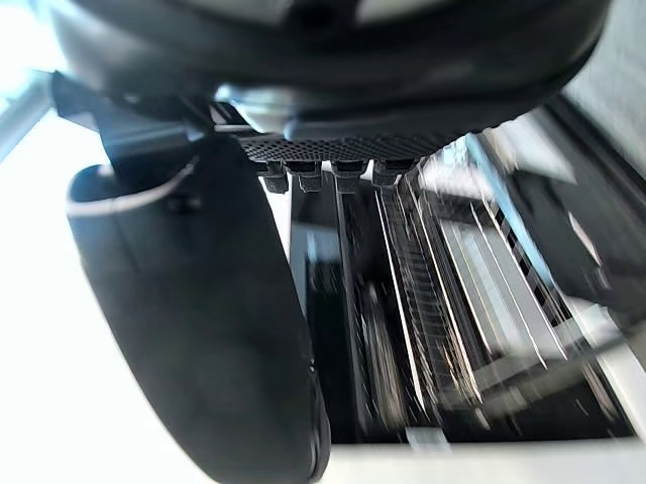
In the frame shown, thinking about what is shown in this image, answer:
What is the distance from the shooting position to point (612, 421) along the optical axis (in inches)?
19.82

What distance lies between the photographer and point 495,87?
0.052 m

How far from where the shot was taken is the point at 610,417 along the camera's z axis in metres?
0.508

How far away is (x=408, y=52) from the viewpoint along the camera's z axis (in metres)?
0.045

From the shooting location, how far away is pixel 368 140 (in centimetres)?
8.4

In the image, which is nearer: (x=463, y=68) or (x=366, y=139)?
(x=463, y=68)

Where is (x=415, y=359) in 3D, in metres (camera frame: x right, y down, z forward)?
(0.145, 0.187, 0.496)

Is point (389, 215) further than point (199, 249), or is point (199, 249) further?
point (389, 215)

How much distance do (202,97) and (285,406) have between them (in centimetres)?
6.3

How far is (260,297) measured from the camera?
0.062 metres

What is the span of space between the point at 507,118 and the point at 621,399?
2.467 feet

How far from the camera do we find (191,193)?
0.168 feet

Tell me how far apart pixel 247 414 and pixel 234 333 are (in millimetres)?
19

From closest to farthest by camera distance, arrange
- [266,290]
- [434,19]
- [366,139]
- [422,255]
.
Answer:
[434,19] < [266,290] < [366,139] < [422,255]

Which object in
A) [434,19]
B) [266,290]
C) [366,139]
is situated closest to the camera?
[434,19]

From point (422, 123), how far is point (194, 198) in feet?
0.148

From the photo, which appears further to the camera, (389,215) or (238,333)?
(389,215)

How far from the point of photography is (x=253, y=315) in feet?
0.198

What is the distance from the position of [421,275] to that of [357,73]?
59.3 centimetres

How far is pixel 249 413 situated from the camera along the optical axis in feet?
0.206

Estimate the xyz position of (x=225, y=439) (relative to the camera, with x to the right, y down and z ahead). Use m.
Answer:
(-0.021, 0.040, 0.063)

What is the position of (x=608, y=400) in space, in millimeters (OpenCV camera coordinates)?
(499, 276, 527)
